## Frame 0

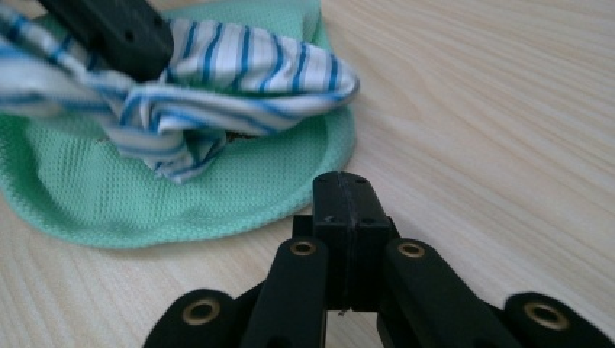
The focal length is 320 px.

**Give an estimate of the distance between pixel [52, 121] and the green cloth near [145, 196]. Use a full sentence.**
The segment joining pixel [52, 121] and the green cloth near [145, 196] has a length of 50 mm.

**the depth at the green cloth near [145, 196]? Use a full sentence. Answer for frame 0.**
Looking through the camera, the green cloth near [145, 196] is about 146 mm away.

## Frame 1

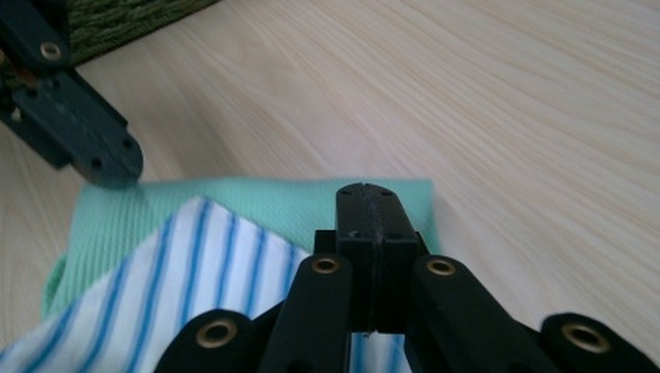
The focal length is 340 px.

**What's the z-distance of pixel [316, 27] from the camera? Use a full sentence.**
From where the picture was taken, pixel [316, 27] is about 256 mm away.

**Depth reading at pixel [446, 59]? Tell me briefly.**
From the lens, pixel [446, 59] is about 226 mm away.

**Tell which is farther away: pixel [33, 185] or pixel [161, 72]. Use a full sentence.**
Measured from the camera, the farther of pixel [33, 185] and pixel [161, 72] is pixel [161, 72].

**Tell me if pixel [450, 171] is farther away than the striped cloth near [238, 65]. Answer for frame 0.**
Yes

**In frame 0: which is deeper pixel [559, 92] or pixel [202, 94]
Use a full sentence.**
Of pixel [559, 92] and pixel [202, 94], the one sitting further away is pixel [559, 92].

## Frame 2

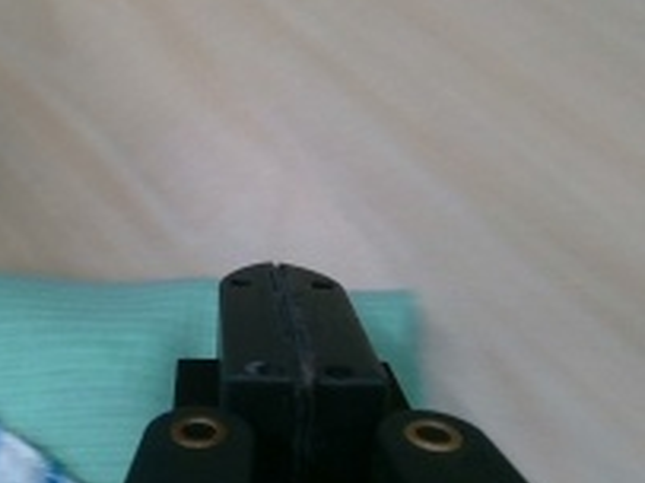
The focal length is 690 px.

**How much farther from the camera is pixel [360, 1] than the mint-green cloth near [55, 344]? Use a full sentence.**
Along the optical axis, pixel [360, 1] lies beyond the mint-green cloth near [55, 344] by 72 mm.

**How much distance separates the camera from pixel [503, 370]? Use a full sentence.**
The estimated depth of pixel [503, 370] from the camera is 143 mm.

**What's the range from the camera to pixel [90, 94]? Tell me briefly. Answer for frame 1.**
The distance from the camera to pixel [90, 94] is 122 mm.

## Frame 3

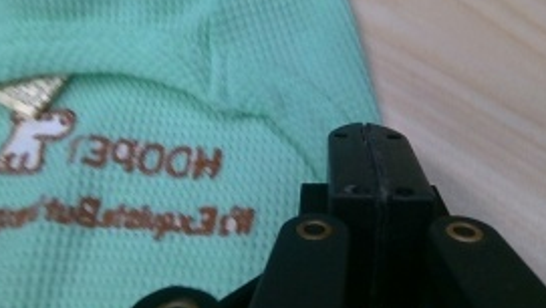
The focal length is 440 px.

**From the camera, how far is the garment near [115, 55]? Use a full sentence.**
The z-distance from the camera to the garment near [115, 55] is 136 mm.

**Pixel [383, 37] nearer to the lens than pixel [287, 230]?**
No

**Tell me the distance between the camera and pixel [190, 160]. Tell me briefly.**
The depth of pixel [190, 160] is 126 mm.

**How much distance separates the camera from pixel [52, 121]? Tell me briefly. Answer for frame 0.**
Along the camera's viewing axis, pixel [52, 121] is 106 mm out.

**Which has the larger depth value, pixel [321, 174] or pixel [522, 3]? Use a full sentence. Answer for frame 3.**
In terms of distance to the camera, between pixel [321, 174] and pixel [522, 3] the larger belongs to pixel [522, 3].

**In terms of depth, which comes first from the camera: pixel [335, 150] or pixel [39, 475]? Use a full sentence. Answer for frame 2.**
Between pixel [335, 150] and pixel [39, 475], the one more in the foreground is pixel [39, 475].

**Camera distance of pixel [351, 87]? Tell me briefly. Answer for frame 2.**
Pixel [351, 87] sits 179 mm from the camera.

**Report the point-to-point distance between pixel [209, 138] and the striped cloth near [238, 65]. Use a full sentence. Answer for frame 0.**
distance from pixel [209, 138] to the striped cloth near [238, 65] is roughly 39 mm

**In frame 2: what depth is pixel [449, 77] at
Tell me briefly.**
The depth of pixel [449, 77] is 181 mm.

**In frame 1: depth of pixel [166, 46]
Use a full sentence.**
The estimated depth of pixel [166, 46] from the camera is 264 mm.

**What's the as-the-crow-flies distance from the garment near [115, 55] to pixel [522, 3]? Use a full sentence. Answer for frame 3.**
The direct distance between the garment near [115, 55] and pixel [522, 3] works out to 131 mm.

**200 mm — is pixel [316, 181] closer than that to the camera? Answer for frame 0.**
Yes

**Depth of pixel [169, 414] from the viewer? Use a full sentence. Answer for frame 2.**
By my estimate, pixel [169, 414] is 69 mm from the camera.

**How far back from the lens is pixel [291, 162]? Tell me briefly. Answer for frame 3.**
The z-distance from the camera to pixel [291, 162] is 103 mm.

